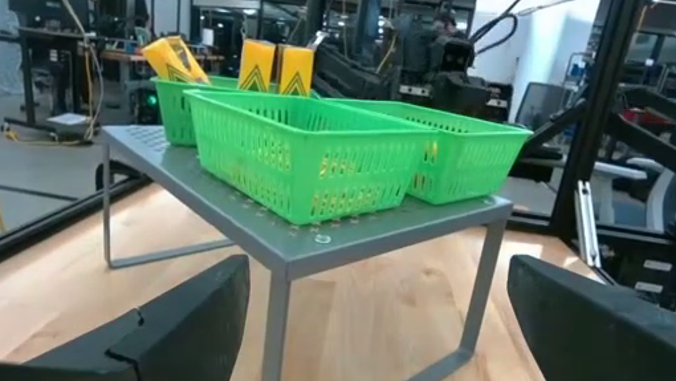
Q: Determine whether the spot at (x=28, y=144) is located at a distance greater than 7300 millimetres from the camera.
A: nope
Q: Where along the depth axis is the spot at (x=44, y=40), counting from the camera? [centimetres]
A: 384.5 centimetres
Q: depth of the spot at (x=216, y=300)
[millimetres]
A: 84 millimetres
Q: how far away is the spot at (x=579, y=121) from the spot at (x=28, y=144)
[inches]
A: 169.8 inches
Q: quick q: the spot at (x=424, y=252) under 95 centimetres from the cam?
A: yep
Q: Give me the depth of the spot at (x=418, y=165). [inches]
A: 12.2 inches
